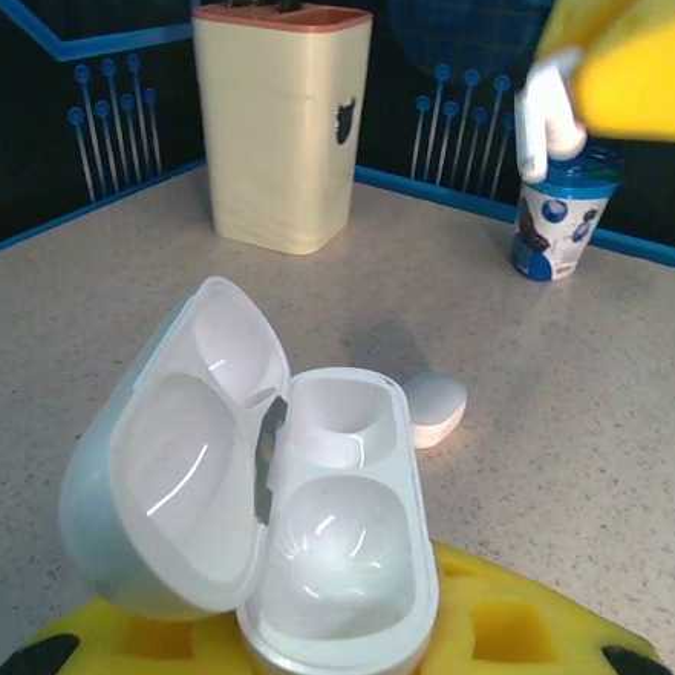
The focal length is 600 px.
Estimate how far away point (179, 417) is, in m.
0.067
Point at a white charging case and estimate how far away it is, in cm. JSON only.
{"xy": [247, 489], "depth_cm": 7.0}
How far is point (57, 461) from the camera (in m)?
0.359
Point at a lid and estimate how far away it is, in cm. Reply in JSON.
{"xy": [166, 493], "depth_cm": 5.6}
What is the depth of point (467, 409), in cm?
41.9
